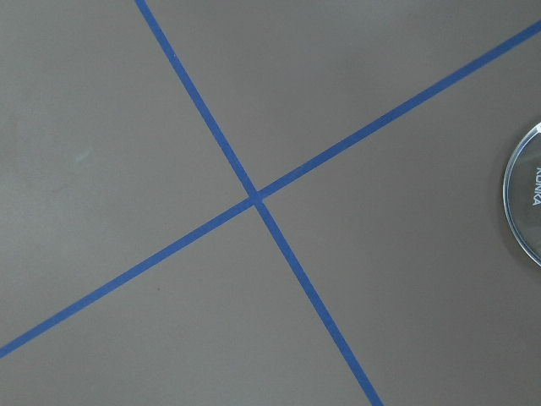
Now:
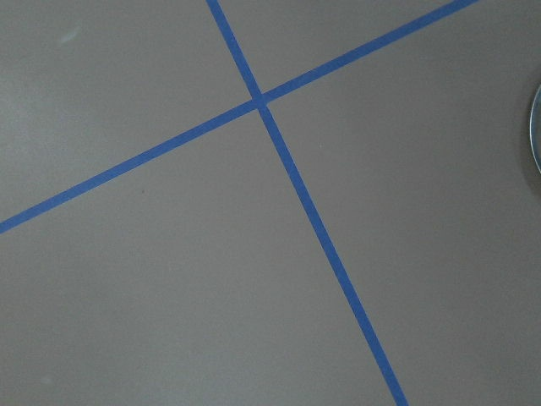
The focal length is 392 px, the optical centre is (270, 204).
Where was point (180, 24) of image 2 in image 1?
[179, 136]
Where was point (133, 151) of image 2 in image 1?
[146, 253]
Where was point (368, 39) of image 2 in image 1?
[348, 134]
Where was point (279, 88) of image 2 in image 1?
[272, 185]
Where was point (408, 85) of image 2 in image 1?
[388, 172]
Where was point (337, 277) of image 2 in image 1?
[343, 355]
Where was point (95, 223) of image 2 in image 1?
[117, 322]
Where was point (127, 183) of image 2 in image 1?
[143, 283]
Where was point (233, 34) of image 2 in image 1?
[227, 141]
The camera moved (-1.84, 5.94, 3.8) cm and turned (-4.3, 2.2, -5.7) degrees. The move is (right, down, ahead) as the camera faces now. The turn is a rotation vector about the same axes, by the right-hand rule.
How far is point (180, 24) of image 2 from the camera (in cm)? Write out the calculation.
Same point in image 1: (179, 136)
Lens distortion: small
With the camera's turn undone = (179, 136) rotated by (4.3, -2.2, 5.7) degrees = (170, 95)
Shift in y = 95 - 24 = 71 px
Pixels from centre = 95 - 204 = -109 px
Depth = (focal length * move down - pixels from centre * move ahead) / shift = (392 * 5.94 - (-109) * 3.8) / 71 = (2328.48 - (-414.2)) / 71 = 2742.68 / 71 = 38.6 cm
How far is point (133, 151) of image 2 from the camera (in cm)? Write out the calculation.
Same point in image 1: (146, 253)
Lens distortion: small
With the camera's turn undone = (146, 253) rotated by (4.3, -2.2, 5.7) degrees = (127, 210)
Shift in y = 210 - 151 = 59 px
Pixels from centre = 210 - 204 = 6 px
Depth = (focal length * move down - pixels from centre * move ahead) / shift = (392 * 5.94 - 6 * 3.8) / 59 = (2328.48 - 22.8) / 59 = 2305.68 / 59 = 39.1 cm
